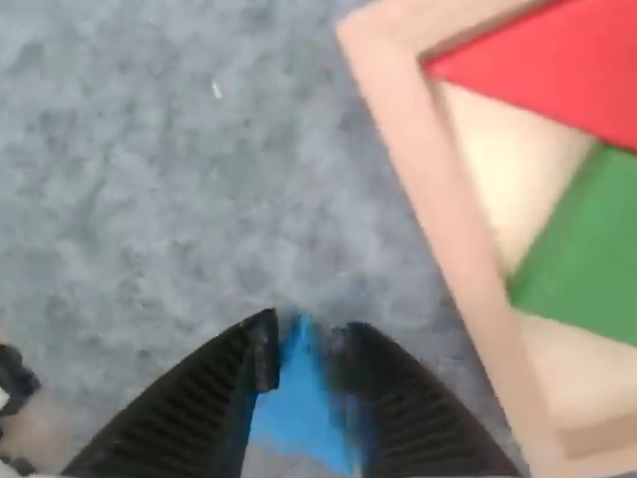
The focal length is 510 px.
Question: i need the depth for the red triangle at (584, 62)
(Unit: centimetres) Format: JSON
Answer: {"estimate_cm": 8.0}

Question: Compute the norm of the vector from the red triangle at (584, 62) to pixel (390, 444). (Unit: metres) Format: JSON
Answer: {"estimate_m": 0.069}

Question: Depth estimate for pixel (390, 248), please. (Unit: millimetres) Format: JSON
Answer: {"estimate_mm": 109}

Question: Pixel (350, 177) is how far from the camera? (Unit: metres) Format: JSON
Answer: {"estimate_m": 0.102}

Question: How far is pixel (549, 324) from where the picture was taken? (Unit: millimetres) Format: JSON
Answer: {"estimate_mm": 111}

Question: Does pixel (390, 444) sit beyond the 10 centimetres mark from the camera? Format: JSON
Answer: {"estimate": false}

